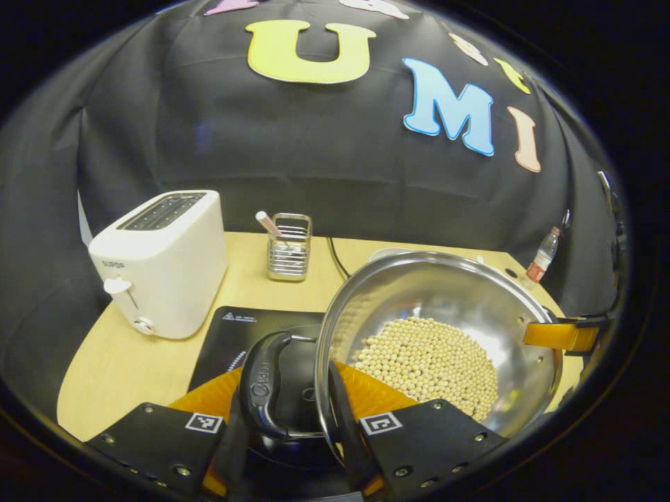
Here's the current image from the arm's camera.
what depth is the surface at (377, 210) at
Give it in centimeters. Answer in a sentence. -> It's 63.0 cm away.
Please tell me the depth of the surface at (374, 157) as seen from the camera. Give it in centimeters. Answer in a sentence. -> The surface at (374, 157) sits about 53.9 cm away.
For this photo, is the surface at (313, 302) or the surface at (409, 155) closer to the camera? Answer in a sentence. -> The surface at (313, 302) sits closer.
Hey, which is nearer the camera, the surface at (289, 139) or the surface at (456, 351)? Answer in a sentence. -> Pretty sure it's the surface at (456, 351).
Looking at this photo, what's the depth of the surface at (201, 358)? Give it in centimeters. Tell me briefly. -> 19.6 cm, roughly.
